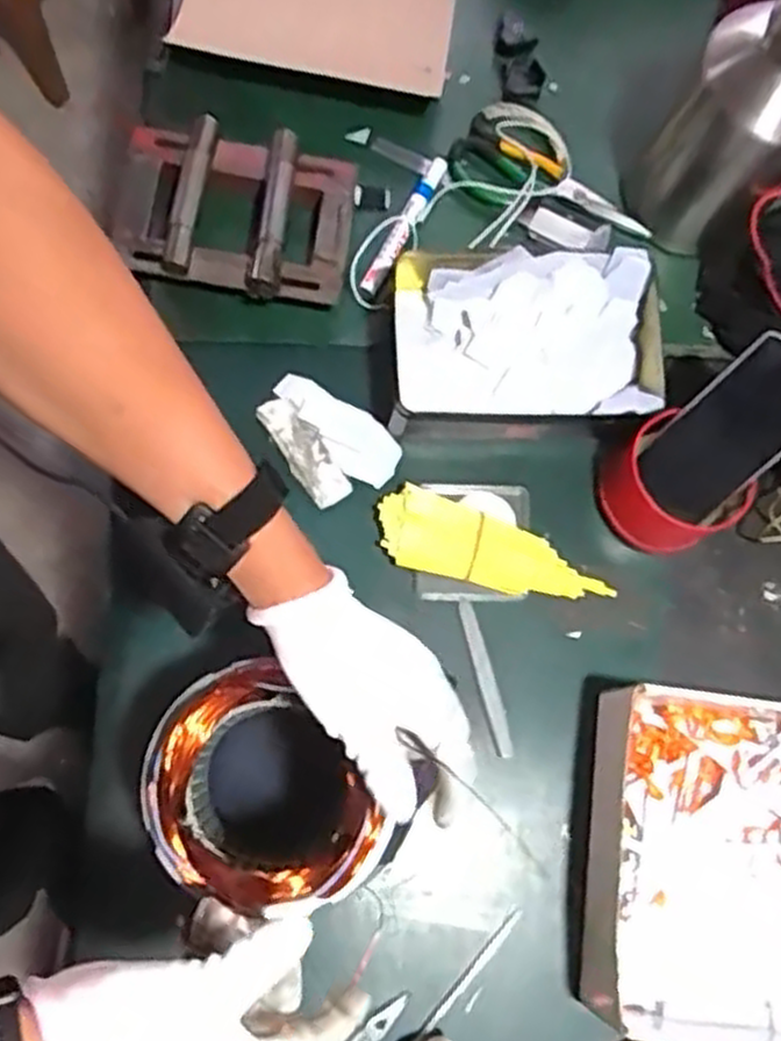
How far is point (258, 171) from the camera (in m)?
0.70
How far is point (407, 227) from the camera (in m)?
0.74
